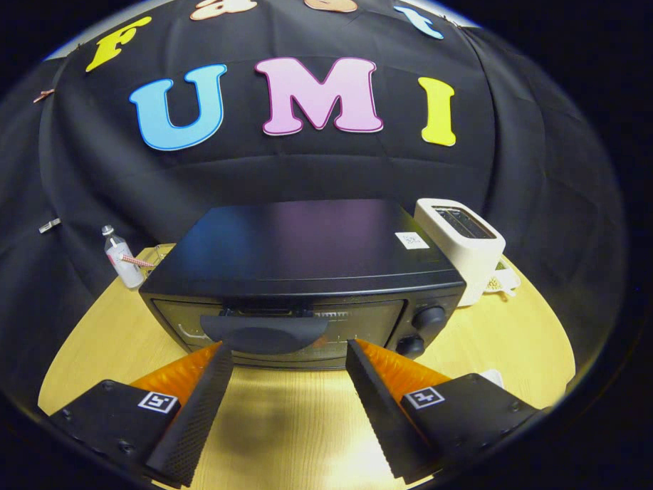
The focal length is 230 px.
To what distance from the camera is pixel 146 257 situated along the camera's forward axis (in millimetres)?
537

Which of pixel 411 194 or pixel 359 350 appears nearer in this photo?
pixel 359 350

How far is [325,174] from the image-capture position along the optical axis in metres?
0.66

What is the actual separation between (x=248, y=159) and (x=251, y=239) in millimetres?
461

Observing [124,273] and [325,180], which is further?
[325,180]

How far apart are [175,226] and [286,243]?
59.5 centimetres

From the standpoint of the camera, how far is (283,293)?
0.579ft

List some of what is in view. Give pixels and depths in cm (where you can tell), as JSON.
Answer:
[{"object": "worktop", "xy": [279, 420], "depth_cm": 20.8}, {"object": "toaster oven", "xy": [307, 278], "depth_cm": 19.3}, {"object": "dark curved handle", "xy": [265, 333], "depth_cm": 14.7}, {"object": "white two-slot toaster", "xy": [463, 246], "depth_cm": 31.1}, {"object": "small clear bottle", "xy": [122, 268]}]

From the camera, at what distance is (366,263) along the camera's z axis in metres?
0.21

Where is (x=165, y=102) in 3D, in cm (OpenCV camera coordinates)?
(-43.7, -49.3, 43.1)

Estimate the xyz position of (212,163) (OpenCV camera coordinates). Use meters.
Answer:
(-0.319, -0.277, 0.579)

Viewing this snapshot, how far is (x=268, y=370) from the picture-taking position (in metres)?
0.28

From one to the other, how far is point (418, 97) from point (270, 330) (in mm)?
841

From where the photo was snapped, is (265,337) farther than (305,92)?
No

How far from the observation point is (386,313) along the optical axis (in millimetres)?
198

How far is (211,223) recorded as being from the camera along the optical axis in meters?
0.30

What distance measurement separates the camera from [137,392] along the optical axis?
50mm

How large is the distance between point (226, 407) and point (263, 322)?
0.702 feet
